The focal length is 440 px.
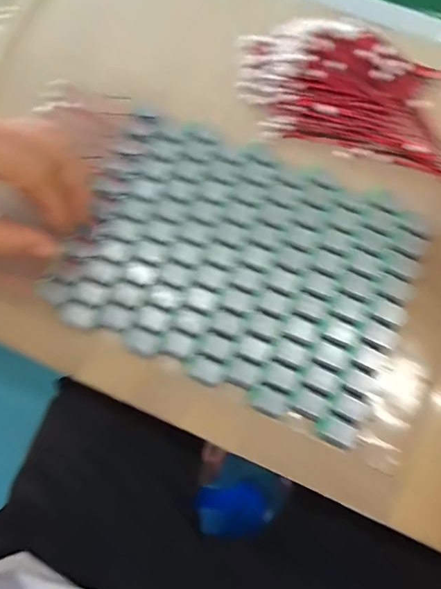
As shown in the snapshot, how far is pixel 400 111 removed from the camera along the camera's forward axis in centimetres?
37.3

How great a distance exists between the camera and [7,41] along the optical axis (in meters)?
0.425

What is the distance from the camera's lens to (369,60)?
38.1cm

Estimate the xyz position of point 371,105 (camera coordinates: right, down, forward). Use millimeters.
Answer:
(132, -165, 377)

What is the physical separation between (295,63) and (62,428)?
467 millimetres

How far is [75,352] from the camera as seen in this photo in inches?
14.13

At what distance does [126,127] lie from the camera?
380 mm

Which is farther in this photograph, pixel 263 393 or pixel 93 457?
pixel 93 457

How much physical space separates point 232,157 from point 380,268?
15.4 cm

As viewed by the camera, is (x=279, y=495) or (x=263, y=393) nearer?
(x=263, y=393)

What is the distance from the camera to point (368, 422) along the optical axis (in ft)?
1.055

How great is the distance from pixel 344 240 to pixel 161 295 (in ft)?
0.503

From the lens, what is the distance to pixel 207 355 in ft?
1.102

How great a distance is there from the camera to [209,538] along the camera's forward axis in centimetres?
54.8

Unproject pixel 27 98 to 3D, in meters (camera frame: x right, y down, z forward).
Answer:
(-0.184, -0.188, 0.418)

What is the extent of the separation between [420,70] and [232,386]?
319 millimetres

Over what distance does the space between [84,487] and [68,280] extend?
31.0 centimetres

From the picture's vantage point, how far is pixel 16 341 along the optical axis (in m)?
0.372

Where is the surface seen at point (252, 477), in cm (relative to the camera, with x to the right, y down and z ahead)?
(4.1, 23.3, 56.2)

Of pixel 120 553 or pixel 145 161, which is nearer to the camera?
pixel 145 161

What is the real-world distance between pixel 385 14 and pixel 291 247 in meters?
0.261

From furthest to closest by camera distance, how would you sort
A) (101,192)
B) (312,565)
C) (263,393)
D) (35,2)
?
(312,565) > (35,2) > (101,192) > (263,393)

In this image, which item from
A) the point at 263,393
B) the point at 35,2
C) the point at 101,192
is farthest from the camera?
the point at 35,2
